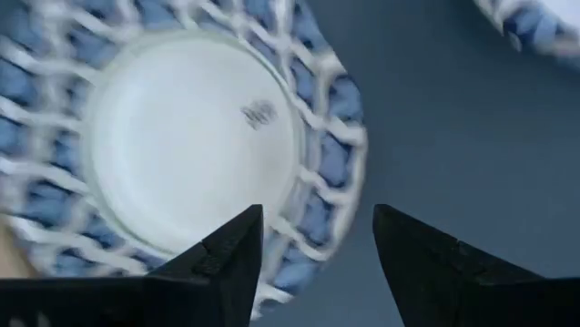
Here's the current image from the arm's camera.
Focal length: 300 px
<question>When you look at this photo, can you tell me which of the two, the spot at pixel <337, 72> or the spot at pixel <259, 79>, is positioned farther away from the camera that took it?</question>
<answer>The spot at pixel <259, 79>.</answer>
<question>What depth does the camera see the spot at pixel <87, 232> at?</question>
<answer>~166 millimeters.</answer>
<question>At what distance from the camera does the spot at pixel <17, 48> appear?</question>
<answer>~160 millimeters.</answer>
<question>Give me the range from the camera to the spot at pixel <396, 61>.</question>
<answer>~173 millimeters.</answer>
